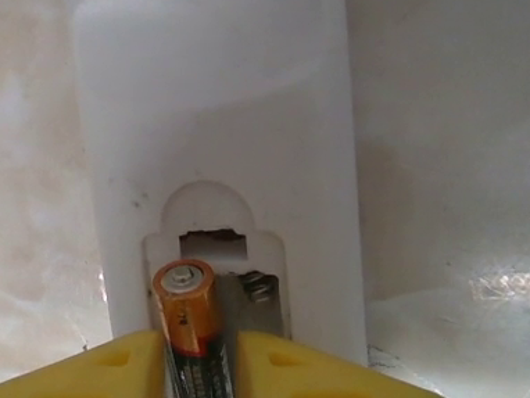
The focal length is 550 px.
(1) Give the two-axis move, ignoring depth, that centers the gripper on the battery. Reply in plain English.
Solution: Move 0.3 cm left and 1.3 cm up.
